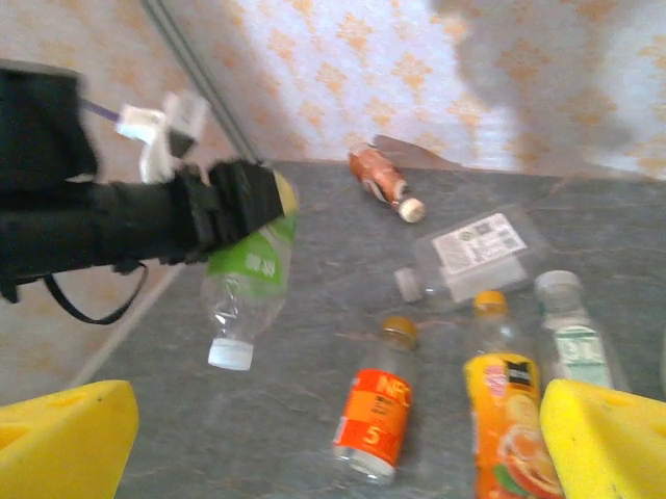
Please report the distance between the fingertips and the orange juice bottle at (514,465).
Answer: Roughly 273 mm
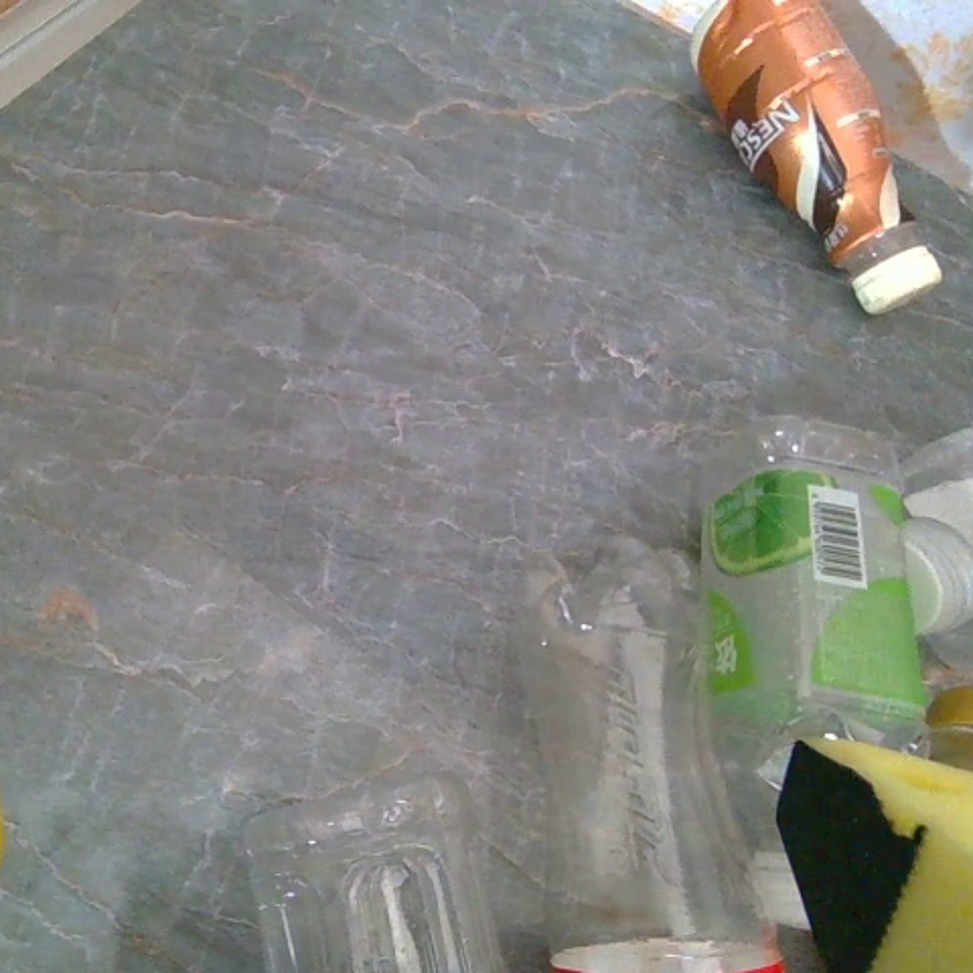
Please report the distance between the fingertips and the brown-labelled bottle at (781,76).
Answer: Roughly 390 mm
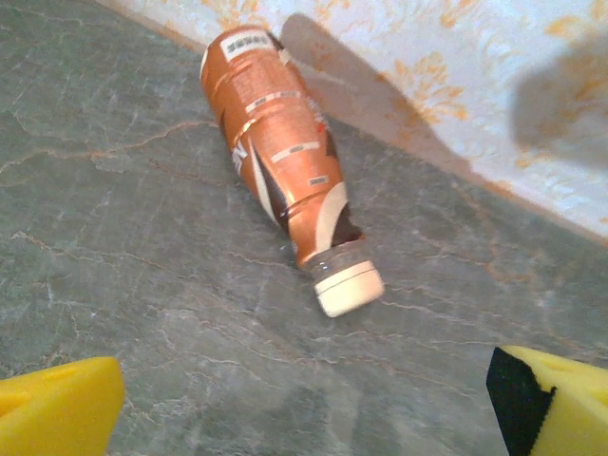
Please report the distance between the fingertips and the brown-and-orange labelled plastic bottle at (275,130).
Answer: Roughly 127 mm
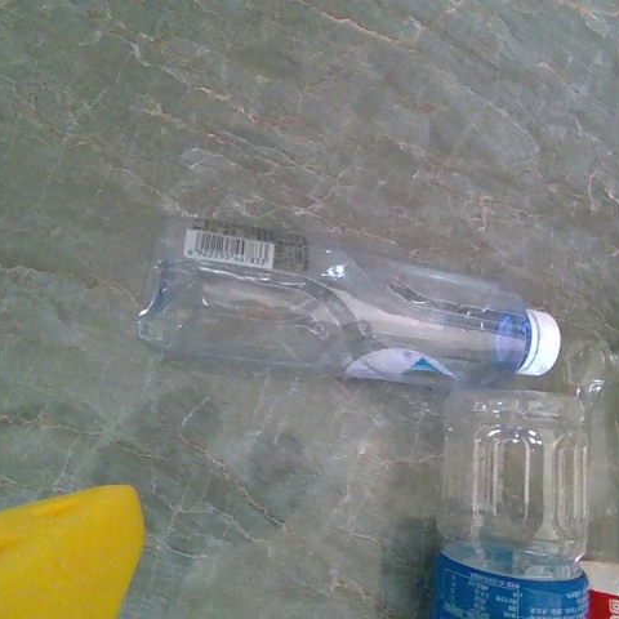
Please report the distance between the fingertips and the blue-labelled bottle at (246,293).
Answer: Roughly 110 mm
